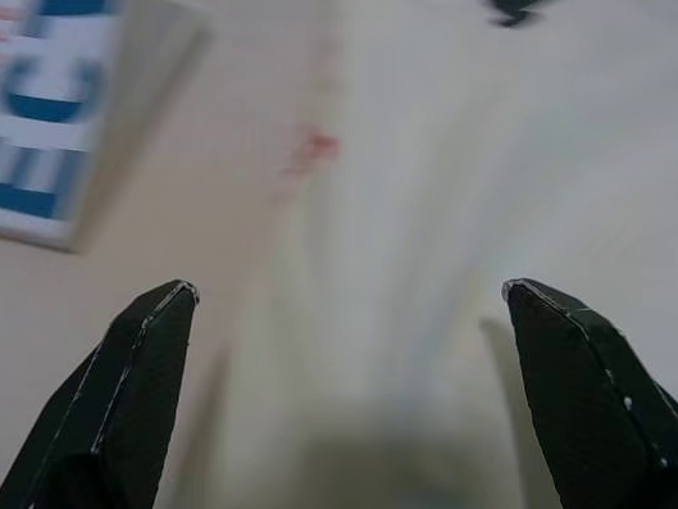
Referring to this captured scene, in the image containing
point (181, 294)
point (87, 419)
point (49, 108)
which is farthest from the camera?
point (49, 108)

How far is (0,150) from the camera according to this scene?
14.3 cm

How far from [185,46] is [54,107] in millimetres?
74

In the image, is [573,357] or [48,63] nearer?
[573,357]

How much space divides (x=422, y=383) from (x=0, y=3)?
0.556 ft

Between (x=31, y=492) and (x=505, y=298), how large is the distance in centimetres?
9.9

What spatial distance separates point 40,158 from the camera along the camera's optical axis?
14.4cm

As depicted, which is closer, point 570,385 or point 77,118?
point 570,385

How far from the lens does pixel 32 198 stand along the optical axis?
0.141 meters

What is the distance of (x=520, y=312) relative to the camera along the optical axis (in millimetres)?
106

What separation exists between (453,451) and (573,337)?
40 mm

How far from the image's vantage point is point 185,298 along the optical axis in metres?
0.100

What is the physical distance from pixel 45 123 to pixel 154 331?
3.87 inches

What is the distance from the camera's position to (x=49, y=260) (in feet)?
0.454

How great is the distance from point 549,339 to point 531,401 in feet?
0.047

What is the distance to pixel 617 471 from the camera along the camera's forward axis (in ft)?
0.234

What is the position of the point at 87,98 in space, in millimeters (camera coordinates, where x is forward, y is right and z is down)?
(153, -76, -47)

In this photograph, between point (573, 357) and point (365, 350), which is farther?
point (365, 350)

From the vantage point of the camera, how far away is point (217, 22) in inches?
8.65

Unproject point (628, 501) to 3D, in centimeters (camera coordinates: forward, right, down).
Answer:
(6.9, 3.7, 3.2)

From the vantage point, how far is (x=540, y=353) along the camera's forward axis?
9.6cm

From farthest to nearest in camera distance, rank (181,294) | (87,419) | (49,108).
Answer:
(49,108)
(181,294)
(87,419)

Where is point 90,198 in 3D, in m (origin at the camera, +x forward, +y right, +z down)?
(0.152, -0.074, -0.017)
